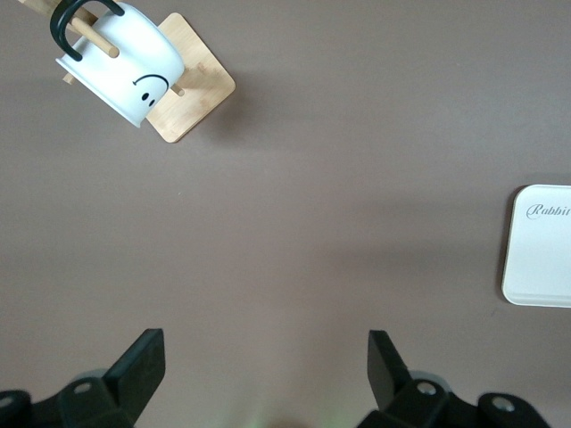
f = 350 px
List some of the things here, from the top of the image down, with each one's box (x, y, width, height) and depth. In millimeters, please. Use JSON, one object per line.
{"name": "white mug", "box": [51, 0, 134, 128], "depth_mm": 334}
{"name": "wooden mug rack", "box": [19, 0, 217, 143], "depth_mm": 599}
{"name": "white plastic box", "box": [502, 185, 69, 123], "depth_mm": 623}

